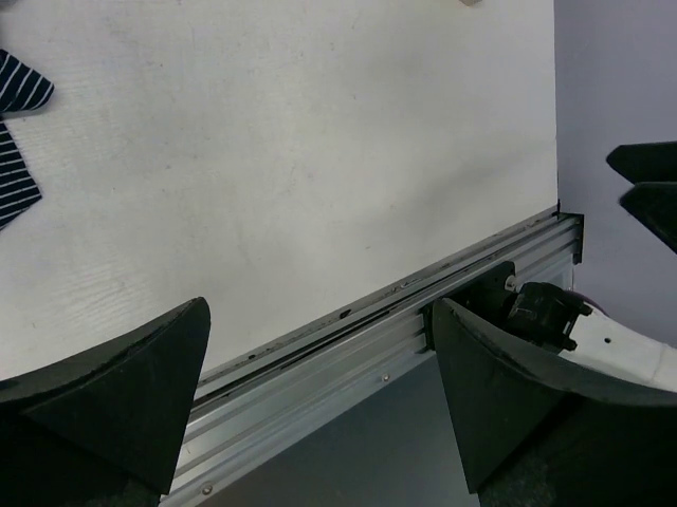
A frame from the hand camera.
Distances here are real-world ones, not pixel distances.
Report the point-to-point distance between the spot at (472, 147) and the spot at (611, 44).
Answer:
0.308 metres
What is the distance between the spot at (30, 131) and the spot at (620, 63), measured point to point?
Answer:
0.764 metres
The spot at (455, 47) vs the spot at (316, 49): how much deeper into the scene is the first?
Answer:
0.106 metres
checking depth order, the spot at (30, 131) or the spot at (472, 147) nearer the camera?
Answer:
The spot at (30, 131)
